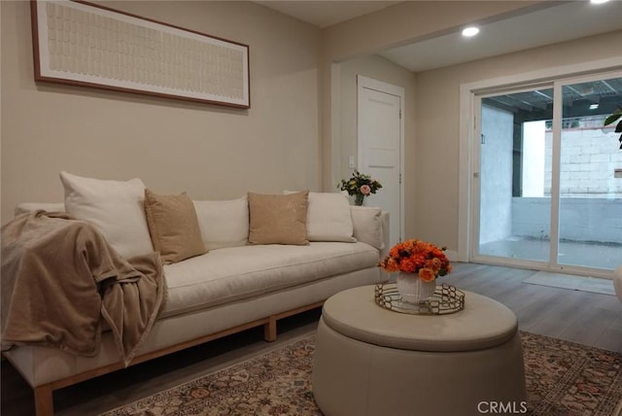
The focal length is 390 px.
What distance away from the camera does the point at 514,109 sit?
4.48 metres

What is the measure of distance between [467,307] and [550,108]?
11.6 ft

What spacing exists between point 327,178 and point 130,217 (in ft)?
7.03

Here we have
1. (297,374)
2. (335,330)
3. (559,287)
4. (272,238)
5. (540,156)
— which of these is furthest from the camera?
(540,156)

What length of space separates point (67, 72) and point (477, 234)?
4419mm

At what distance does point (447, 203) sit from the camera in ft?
16.0

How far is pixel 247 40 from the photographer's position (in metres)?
3.30

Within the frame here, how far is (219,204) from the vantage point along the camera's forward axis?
2832 millimetres

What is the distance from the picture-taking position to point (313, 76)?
3.88 metres

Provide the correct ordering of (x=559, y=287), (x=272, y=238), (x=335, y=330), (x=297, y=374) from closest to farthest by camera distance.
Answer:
(x=335, y=330), (x=297, y=374), (x=272, y=238), (x=559, y=287)

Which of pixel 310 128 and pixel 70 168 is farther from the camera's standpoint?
pixel 310 128

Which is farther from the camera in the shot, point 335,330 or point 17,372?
point 17,372

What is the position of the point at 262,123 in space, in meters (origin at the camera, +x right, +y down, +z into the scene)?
(-0.42, -0.74, 3.45)

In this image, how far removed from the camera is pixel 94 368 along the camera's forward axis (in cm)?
167

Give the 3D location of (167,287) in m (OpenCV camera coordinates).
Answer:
(-0.68, 0.38, 1.87)

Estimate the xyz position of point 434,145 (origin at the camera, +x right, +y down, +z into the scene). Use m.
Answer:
(1.57, -0.80, 4.97)

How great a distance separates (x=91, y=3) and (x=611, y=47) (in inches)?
173

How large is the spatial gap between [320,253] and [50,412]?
1638mm

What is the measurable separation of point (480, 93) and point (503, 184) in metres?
1.10

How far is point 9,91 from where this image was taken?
215 centimetres

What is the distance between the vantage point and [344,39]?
12.2 ft

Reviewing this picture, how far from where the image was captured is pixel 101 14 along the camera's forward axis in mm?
2449

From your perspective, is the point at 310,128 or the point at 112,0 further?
the point at 310,128
